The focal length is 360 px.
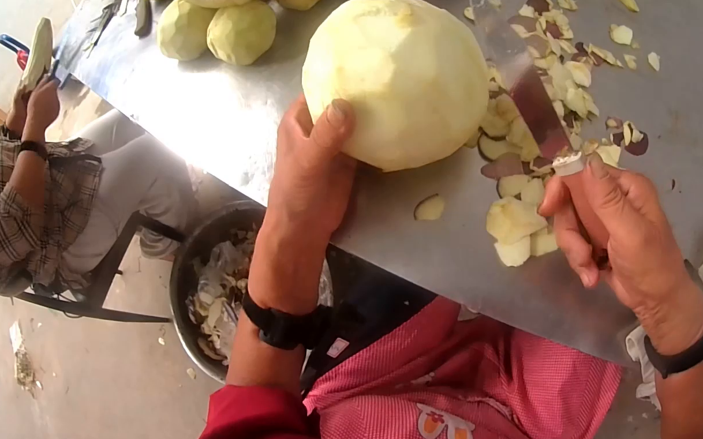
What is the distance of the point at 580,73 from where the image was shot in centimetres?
28.7

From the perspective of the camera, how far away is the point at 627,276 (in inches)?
6.15

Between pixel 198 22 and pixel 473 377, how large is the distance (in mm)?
581

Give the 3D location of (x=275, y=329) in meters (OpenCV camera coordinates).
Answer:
(-0.067, 0.094, 0.291)

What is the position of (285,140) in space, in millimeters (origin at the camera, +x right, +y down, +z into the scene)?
(-50, -58, 258)

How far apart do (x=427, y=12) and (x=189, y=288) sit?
3.793 feet

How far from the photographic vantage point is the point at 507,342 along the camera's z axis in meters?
0.45

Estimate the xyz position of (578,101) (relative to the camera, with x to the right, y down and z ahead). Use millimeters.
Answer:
(212, -108, 271)

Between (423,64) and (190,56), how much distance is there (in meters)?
0.36

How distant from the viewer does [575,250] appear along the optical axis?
0.623ft

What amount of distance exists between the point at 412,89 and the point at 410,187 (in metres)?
0.13

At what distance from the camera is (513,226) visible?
0.856ft

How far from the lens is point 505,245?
260 mm

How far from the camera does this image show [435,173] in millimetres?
300

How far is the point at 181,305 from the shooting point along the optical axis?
1066mm

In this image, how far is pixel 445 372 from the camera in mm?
410

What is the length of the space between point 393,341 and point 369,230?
17.2 cm

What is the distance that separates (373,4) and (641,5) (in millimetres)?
434
